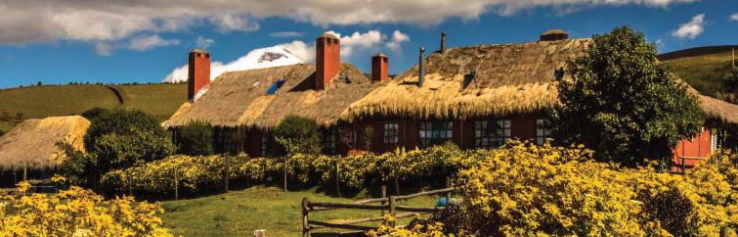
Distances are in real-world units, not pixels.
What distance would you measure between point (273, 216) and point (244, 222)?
1113 millimetres

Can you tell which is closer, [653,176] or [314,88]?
[653,176]

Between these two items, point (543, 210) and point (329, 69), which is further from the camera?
point (329, 69)

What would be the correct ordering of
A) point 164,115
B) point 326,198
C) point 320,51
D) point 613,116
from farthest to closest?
1. point 164,115
2. point 320,51
3. point 326,198
4. point 613,116

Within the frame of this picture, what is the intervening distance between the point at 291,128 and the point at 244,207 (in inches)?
295

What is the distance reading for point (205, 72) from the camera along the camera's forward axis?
46.8 metres

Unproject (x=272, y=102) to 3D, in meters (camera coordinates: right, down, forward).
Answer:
(-5.36, -0.90, 37.62)

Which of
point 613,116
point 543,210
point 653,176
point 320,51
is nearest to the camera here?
point 543,210

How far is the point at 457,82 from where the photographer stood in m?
29.3

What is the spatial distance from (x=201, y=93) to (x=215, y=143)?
8.11 m

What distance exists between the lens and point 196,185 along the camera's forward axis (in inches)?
1190

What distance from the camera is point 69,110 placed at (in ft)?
271

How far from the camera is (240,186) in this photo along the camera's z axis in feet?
97.6

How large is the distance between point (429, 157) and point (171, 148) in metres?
15.8

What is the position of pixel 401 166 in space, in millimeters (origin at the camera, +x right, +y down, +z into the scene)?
(1174, 1743, 23915)

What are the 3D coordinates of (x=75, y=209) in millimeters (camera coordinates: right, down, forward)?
(-2603, 807, 6127)

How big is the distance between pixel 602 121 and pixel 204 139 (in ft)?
76.8

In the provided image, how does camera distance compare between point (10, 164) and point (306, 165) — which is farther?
point (10, 164)

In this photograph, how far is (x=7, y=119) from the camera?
7385 cm

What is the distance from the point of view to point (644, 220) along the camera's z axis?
30.1 ft

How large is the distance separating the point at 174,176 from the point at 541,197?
24781 mm

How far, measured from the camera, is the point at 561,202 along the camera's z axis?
799 cm

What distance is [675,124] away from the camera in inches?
765
